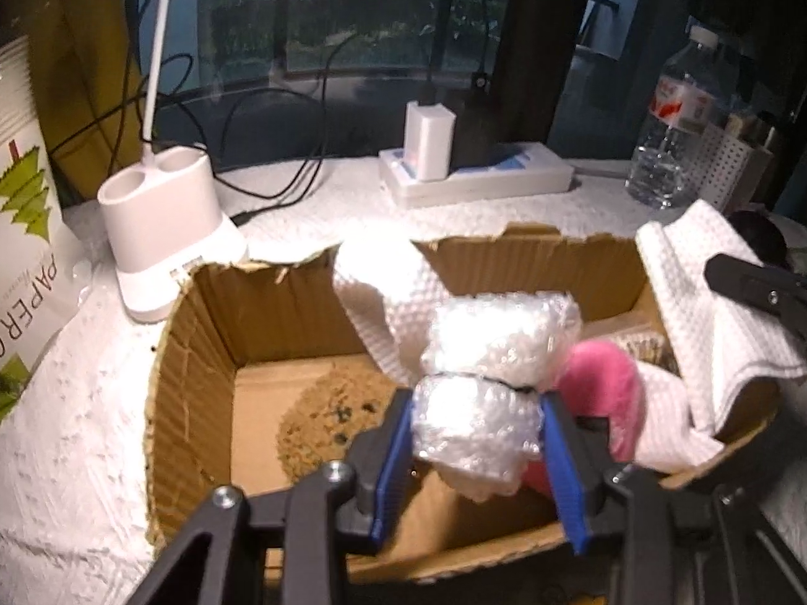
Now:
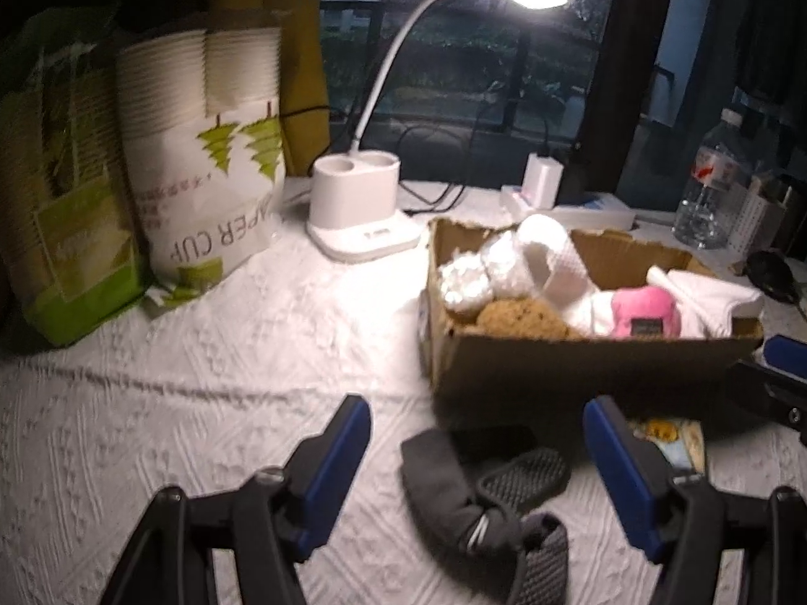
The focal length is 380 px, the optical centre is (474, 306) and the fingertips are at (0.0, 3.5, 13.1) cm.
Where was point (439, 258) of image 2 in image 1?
[221, 328]
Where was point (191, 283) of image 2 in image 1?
[8, 386]
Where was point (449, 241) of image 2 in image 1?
[231, 296]
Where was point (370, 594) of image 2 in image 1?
out of view
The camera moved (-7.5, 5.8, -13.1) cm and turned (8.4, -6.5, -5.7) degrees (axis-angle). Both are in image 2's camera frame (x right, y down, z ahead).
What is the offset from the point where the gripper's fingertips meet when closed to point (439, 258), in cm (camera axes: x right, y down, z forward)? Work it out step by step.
Same point in image 1: (221, 328)
Lens distortion: too large to triangulate
Depth by eye ≈ 29.3 cm
Right of the camera = (x - centre x) × depth / focal length = (439 - 474) × 29.3 / 380 = -2.7 cm
Down from the camera = (y - centre y) × depth / focal length = (258 - 306) × 29.3 / 380 = -3.7 cm
From the fingertips = (right, down, depth) - fingertips = (-2.7, -3.7, 29.3) - (0.0, 3.5, 13.1) = (-2.7, -7.2, 16.2) cm
Between the fingers? no
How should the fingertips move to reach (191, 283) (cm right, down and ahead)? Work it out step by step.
Same point in image 1: (8, 386)
Lens distortion: too large to triangulate
Depth by eye ≈ 25.0 cm
Right of the camera ≈ -23.4 cm
Down from the camera ≈ -1.9 cm
From the fingertips = (right, down, depth) - fingertips = (-23.4, -1.9, 25.0) - (0.0, 3.5, 13.1) = (-23.4, -5.4, 11.9) cm
Between the fingers? no
